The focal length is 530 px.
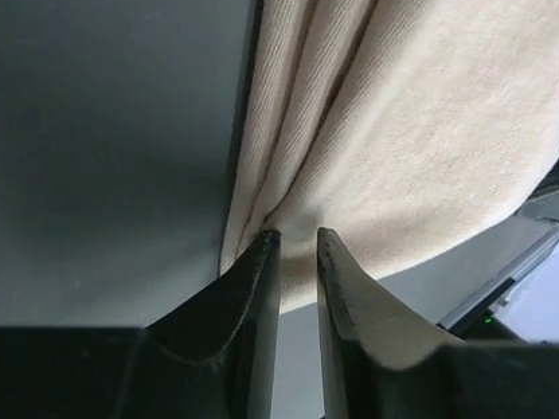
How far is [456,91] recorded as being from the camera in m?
0.13

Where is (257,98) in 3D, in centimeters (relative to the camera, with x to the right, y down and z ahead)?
(-0.5, -2.4, 11.2)

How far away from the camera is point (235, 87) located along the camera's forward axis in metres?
0.11

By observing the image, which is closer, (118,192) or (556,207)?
(118,192)

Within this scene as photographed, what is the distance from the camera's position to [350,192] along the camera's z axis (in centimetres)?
13.6

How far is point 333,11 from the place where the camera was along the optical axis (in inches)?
3.84

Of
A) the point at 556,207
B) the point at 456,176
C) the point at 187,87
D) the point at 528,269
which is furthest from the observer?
the point at 528,269

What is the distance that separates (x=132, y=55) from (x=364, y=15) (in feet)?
0.15

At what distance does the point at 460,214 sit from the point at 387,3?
86 mm

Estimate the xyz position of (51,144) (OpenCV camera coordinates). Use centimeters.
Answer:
(-3.9, -1.1, 9.0)

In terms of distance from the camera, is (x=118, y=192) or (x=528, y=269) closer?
(x=118, y=192)

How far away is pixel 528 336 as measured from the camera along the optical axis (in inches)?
35.71

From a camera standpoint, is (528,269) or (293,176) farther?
(528,269)

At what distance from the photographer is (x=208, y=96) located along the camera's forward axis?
0.11 m

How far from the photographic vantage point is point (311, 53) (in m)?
0.10

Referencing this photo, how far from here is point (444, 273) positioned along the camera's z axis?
37.5cm

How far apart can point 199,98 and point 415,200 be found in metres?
0.07

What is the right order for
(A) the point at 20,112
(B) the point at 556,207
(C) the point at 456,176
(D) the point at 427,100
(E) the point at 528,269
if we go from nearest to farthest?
(A) the point at 20,112
(D) the point at 427,100
(C) the point at 456,176
(B) the point at 556,207
(E) the point at 528,269

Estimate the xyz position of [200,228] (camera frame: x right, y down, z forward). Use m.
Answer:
(-0.020, 0.005, 0.136)

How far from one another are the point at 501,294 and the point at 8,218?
623 mm

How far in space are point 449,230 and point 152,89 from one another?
10.9 cm

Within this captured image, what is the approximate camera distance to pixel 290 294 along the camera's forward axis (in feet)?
0.51
